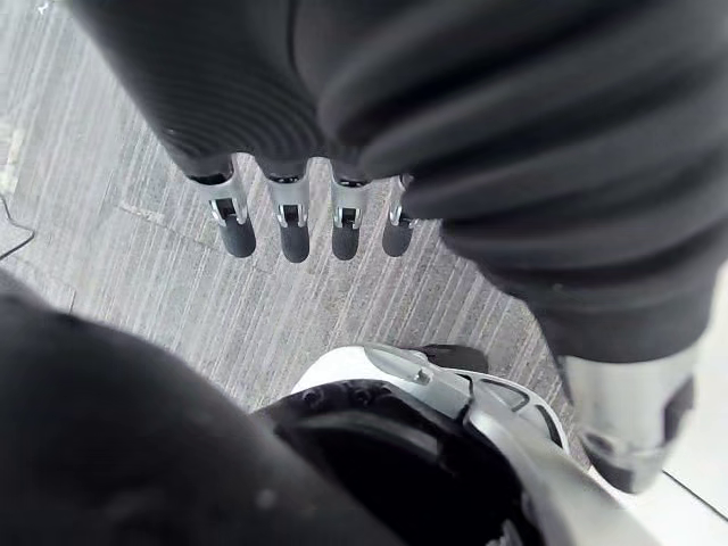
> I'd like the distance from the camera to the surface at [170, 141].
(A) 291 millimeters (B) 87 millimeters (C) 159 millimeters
(B) 87 millimeters
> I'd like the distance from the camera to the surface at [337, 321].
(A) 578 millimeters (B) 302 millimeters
(A) 578 millimeters
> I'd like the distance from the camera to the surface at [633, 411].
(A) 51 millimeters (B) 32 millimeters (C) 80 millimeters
(C) 80 millimeters
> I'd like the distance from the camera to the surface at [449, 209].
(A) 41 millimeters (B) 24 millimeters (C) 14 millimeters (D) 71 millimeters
(D) 71 millimeters
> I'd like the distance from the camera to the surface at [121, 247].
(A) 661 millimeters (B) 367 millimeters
(A) 661 millimeters
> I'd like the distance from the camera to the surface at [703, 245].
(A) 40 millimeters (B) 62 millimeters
(B) 62 millimeters
